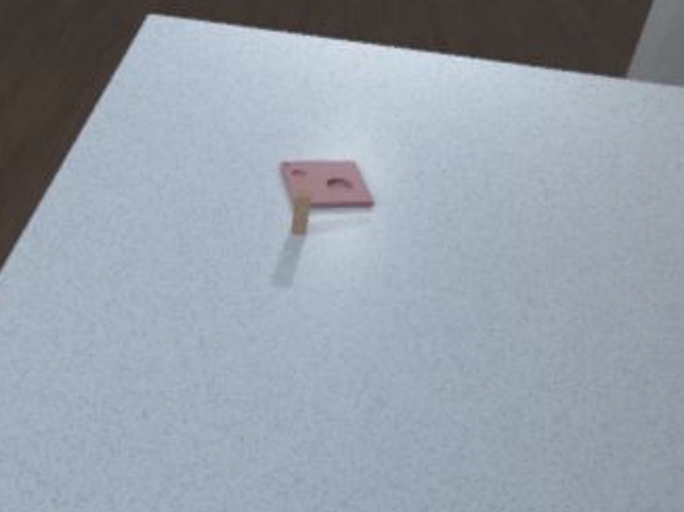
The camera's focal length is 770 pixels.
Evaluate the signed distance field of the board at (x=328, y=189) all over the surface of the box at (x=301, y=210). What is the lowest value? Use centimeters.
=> 4 centimetres.
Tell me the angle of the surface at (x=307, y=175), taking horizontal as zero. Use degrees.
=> 2 deg.
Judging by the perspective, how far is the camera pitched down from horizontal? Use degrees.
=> 38 deg.
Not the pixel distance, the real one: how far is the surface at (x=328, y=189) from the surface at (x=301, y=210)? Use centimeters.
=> 10 centimetres.
